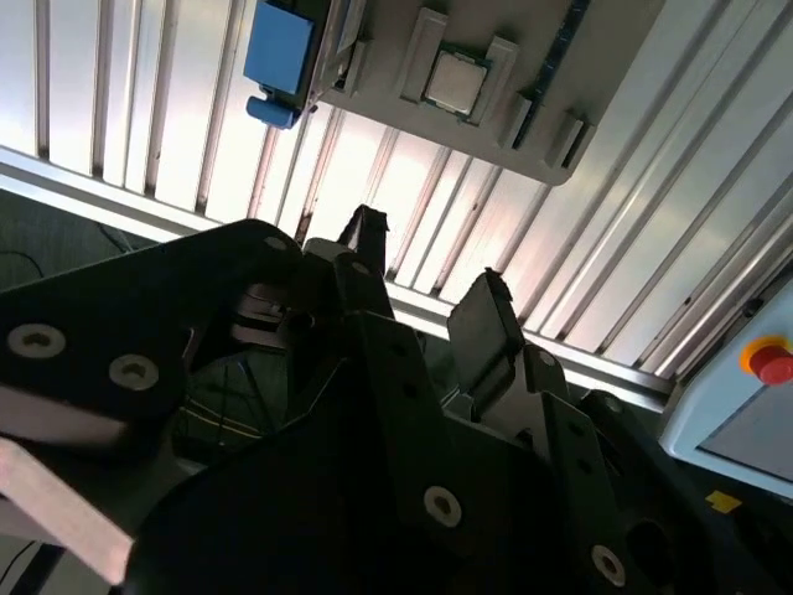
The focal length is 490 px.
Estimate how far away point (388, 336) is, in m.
0.091
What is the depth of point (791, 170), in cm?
34.8
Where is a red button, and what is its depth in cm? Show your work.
Location: (772, 362)
Edge pixels: (771, 346), (771, 384)
Size in pixels = 384 − 346 = 38 px
Actual size ≈ 2.9 cm
Depth = focal length × actual size / size in pixels = 490 × 2.9 / 38 = 37.4 cm
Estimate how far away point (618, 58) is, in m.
0.309
